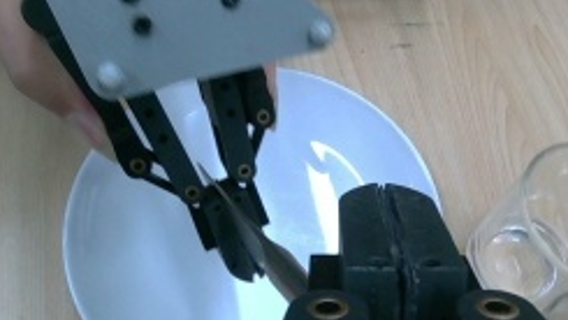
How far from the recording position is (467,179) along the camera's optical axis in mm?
319

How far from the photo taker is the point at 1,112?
32.7cm

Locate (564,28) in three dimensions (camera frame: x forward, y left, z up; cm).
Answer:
(39.3, -22.7, 10.7)

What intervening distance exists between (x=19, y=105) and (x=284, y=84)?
16.3 centimetres

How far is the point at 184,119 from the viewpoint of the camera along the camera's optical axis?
0.312 m

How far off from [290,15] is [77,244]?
7.31 inches

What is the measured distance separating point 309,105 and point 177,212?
103 millimetres

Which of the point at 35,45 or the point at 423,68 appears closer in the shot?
the point at 35,45

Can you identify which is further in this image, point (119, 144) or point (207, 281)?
point (207, 281)

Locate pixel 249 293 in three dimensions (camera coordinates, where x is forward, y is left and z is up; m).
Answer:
(0.270, 0.018, -0.072)

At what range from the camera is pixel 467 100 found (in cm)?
35.1

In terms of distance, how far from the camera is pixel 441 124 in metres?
0.340

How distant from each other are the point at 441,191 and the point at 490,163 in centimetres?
4.3

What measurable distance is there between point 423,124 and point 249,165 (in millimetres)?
179

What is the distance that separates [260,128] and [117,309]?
0.125m

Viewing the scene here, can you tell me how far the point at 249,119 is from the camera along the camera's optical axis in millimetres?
197

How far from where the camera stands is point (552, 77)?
367 millimetres

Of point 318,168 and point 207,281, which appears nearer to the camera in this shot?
point 207,281

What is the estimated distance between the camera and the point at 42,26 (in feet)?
0.528

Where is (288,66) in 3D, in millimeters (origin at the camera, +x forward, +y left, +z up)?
(356, -4, 65)

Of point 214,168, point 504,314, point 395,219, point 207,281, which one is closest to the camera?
point 504,314

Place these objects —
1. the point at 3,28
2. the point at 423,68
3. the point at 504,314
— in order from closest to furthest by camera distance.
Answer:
the point at 504,314 < the point at 3,28 < the point at 423,68

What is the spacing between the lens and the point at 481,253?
28.0 centimetres
